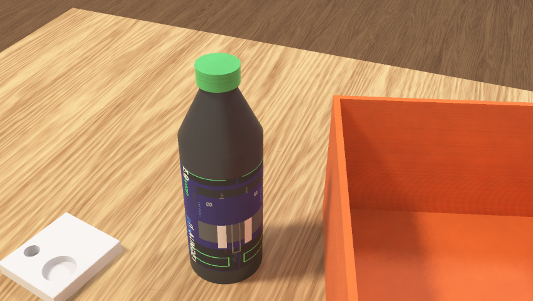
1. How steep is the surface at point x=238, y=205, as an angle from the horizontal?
90 degrees.
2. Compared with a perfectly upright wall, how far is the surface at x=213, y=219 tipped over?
0 degrees.
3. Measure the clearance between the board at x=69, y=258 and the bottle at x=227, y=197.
5.8 cm.
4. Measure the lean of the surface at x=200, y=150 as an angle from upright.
26 degrees.
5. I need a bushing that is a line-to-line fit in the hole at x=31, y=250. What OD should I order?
1.3 cm.
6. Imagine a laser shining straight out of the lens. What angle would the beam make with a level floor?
37 degrees.
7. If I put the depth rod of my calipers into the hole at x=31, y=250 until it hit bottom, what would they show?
1.0 cm.
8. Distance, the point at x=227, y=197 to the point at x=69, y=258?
15.6 cm.
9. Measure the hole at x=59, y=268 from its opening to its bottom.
0.7 cm.
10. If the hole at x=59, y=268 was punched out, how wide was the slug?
2.7 cm.
